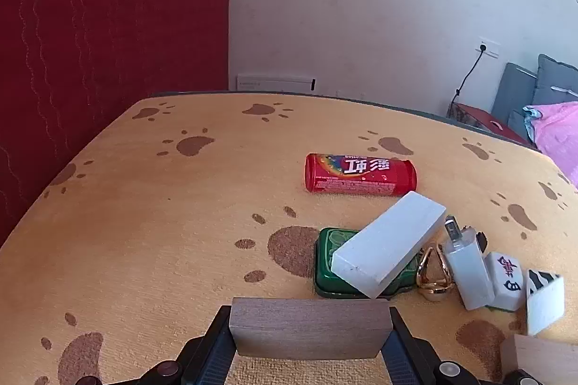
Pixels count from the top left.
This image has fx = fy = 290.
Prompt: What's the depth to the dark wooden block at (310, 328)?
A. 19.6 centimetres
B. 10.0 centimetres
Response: B

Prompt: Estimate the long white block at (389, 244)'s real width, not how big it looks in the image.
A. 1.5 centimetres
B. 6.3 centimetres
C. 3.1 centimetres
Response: C

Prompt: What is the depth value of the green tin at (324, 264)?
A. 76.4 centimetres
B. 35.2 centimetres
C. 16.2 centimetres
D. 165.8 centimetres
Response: C

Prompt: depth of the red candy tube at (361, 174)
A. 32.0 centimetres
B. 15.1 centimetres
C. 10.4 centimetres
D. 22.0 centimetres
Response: D

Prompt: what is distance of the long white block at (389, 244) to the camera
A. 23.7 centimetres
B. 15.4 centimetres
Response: B

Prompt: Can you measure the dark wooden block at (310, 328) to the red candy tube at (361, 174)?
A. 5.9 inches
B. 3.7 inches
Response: A

